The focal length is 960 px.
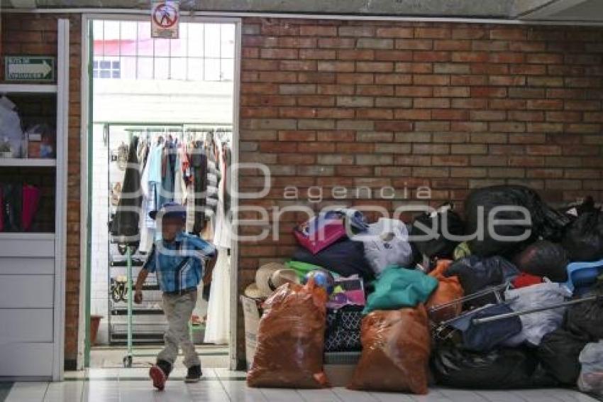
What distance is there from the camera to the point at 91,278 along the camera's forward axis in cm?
953

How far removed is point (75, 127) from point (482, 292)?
137 inches

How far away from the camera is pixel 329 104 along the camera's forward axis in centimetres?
797

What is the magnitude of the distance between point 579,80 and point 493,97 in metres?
0.77

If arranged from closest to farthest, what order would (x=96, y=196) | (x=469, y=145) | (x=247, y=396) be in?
(x=247, y=396) → (x=469, y=145) → (x=96, y=196)

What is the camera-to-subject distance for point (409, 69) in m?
8.03

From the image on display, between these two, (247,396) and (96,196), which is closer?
(247,396)

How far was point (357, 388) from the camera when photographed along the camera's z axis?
7.05 m

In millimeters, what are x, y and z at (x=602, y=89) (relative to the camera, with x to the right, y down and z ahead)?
(2585, -953, 8234)

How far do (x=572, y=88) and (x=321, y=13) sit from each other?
225 cm

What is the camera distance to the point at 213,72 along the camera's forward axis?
989 centimetres

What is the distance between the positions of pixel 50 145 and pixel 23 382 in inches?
72.4

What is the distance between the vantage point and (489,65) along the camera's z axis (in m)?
8.11

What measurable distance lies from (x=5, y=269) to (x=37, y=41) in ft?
6.03

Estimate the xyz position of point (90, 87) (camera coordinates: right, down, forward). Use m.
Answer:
(-1.72, -0.92, 7.83)

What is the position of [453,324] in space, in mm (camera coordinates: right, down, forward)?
(1129, 913, 7113)

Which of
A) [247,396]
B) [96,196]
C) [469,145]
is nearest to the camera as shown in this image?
[247,396]

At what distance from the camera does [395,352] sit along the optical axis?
6871 millimetres

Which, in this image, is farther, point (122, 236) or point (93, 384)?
point (122, 236)

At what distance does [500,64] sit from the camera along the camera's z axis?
8.12m

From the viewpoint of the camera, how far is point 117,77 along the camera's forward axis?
9727 mm

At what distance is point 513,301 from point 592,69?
2306 mm

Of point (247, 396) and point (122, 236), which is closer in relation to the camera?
point (247, 396)
